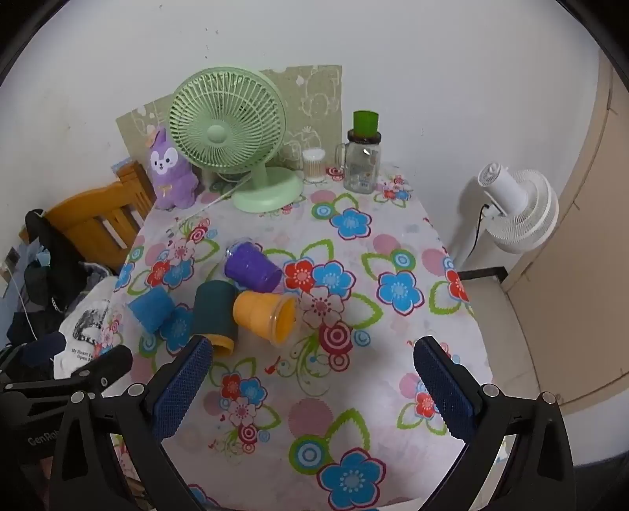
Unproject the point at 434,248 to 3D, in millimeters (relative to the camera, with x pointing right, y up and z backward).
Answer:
(238, 41, -430)

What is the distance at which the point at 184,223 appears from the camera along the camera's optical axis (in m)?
0.52

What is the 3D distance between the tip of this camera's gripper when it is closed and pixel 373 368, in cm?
22.0

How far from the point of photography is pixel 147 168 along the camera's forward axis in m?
0.54

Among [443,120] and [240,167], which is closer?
[240,167]

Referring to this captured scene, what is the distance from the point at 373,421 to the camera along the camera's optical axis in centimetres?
26.3

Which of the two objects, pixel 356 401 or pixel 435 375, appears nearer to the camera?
pixel 435 375

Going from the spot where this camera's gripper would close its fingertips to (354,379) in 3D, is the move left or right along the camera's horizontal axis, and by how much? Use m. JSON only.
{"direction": "right", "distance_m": 0.055}

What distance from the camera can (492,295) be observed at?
1.14 metres

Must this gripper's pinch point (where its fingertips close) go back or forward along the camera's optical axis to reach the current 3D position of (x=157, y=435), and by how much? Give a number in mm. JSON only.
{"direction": "back", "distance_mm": 77}

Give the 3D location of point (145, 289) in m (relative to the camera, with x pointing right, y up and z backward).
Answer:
(-0.344, -0.041, -0.410)

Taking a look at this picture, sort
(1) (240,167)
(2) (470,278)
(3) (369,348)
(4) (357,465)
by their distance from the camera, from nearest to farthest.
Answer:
(4) (357,465)
(3) (369,348)
(1) (240,167)
(2) (470,278)

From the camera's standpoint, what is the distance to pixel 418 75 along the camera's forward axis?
0.41 metres

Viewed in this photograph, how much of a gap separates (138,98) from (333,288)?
2.177ft

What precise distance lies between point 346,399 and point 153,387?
0.27m

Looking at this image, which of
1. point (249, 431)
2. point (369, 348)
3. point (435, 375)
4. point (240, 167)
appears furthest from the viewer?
point (240, 167)

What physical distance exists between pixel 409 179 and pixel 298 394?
660mm

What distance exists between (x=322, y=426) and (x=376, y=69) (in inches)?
27.44

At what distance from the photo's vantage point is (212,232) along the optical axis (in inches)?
19.39

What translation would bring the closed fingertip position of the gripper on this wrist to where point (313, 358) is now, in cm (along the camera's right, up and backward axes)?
(0.0, -8.9, -19.3)

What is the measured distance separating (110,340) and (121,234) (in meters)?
0.52

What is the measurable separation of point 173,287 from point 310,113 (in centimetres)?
49.8

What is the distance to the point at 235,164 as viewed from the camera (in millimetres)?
391

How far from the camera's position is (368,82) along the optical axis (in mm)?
437

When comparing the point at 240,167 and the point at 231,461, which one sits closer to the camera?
the point at 231,461

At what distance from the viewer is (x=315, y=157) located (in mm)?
524

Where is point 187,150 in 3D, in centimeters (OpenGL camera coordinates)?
(-22.4, 21.2, -35.3)
